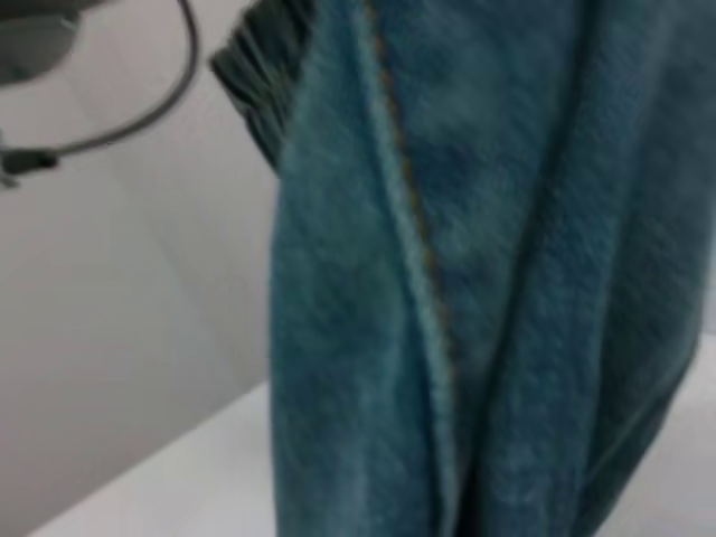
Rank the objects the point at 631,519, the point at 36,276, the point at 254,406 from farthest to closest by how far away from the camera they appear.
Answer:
1. the point at 36,276
2. the point at 254,406
3. the point at 631,519

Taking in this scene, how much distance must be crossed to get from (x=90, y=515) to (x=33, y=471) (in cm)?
50.4

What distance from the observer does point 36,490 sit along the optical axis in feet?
3.297

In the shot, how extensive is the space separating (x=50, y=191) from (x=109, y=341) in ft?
0.799

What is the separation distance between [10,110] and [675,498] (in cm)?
101.2

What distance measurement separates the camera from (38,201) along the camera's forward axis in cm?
102.1

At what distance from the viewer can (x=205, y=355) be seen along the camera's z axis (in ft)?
3.765

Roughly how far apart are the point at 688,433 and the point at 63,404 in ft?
3.012

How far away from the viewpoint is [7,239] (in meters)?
0.984

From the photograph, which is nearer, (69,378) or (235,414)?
(235,414)

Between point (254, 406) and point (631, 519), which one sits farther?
point (254, 406)

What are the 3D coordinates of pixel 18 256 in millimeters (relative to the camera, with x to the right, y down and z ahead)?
(-501, -19, 988)

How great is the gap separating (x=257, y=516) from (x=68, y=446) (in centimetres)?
68.7

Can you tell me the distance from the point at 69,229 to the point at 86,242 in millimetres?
30

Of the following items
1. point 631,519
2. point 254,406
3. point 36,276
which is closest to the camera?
point 631,519

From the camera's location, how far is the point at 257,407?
2.091ft

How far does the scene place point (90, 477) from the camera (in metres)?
1.047

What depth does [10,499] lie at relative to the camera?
3.240 ft

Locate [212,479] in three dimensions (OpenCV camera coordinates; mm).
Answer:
(-122, 167, 543)

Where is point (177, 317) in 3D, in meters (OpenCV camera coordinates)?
(-0.311, 0.078, 1.121)

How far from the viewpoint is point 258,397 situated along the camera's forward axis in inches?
25.96

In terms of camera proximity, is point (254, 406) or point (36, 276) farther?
point (36, 276)

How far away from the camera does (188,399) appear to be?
3.723 ft
